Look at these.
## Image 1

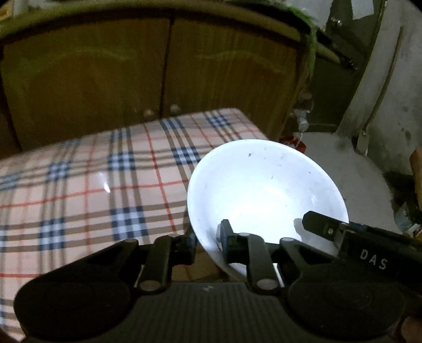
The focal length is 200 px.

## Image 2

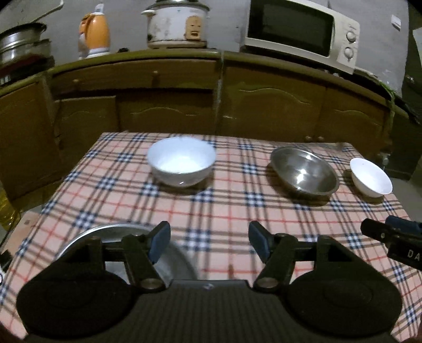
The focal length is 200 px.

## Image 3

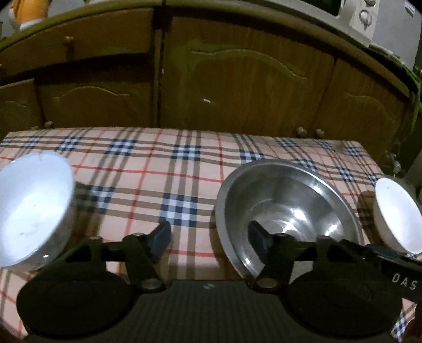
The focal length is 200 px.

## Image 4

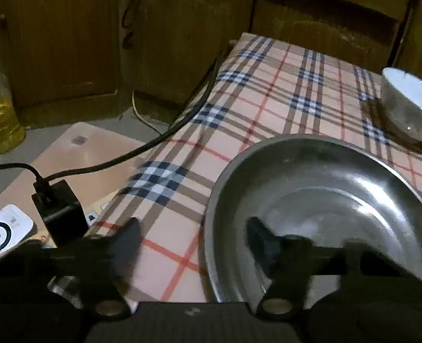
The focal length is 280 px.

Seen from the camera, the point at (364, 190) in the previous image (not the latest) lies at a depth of 29.3 cm.
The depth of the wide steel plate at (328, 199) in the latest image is 22.7 cm.
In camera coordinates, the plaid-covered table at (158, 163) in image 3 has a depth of 25.6 cm.
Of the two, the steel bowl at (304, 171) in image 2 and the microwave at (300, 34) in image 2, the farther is the microwave.
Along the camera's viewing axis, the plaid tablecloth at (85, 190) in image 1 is 21.5 cm out.
